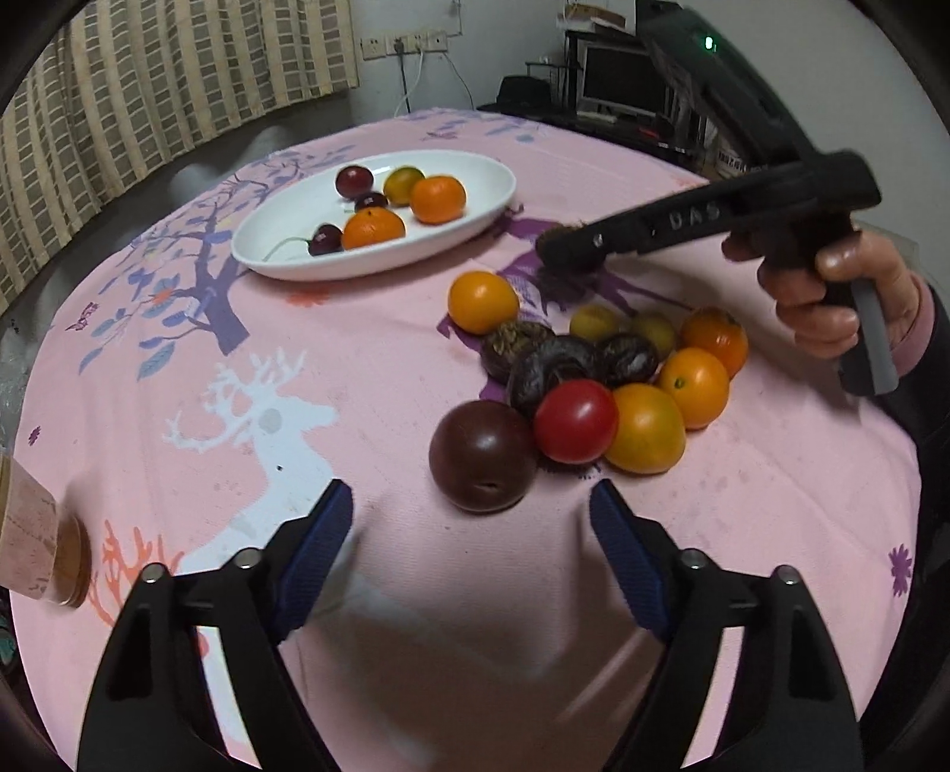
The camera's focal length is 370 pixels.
Pick the item nearer the photo's right edge: the dark cherry near (483,451) or the yellow-orange tomato near (694,376)? Answer: the yellow-orange tomato
If this image were rotated a full 360 degrees, on which side of the yellow-orange tomato near (694,376) would the dark cherry near (483,451) be, right or left? Answer: left
To find the white oval plate near (312,202) in a copy of this photo flipped top-to-bottom, should you look on the left or right? Answer: left
